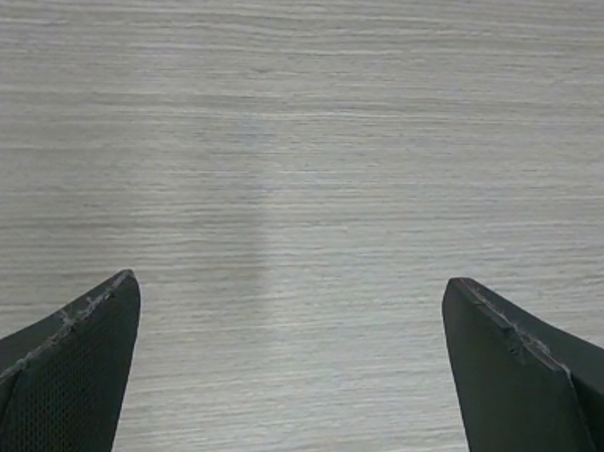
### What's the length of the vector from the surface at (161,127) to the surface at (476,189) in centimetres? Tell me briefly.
Looks like 18.7cm.

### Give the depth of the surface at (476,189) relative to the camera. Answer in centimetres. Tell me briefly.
I'd say 36.6cm.

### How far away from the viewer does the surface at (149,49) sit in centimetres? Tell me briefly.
Looks like 32.9cm.

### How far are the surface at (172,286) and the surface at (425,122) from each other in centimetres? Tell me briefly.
Straight line: 17.3cm.

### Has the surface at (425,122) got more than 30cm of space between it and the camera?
yes

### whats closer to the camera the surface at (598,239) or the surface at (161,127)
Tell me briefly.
The surface at (161,127) is closest.

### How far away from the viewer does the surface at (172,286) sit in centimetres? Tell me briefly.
The camera is 32.9cm from the surface at (172,286).

